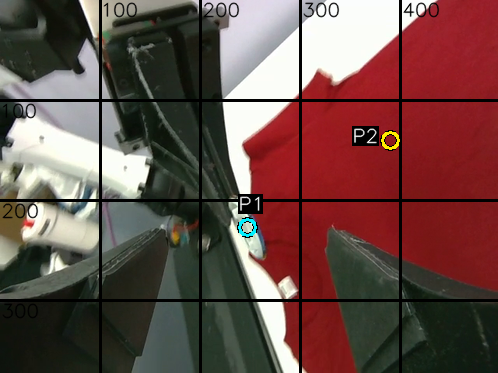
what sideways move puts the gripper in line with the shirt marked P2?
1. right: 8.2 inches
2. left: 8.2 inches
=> 1
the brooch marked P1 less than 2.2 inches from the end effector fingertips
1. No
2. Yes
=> 2
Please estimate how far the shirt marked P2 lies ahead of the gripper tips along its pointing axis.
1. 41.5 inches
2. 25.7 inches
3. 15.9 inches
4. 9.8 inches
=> 4
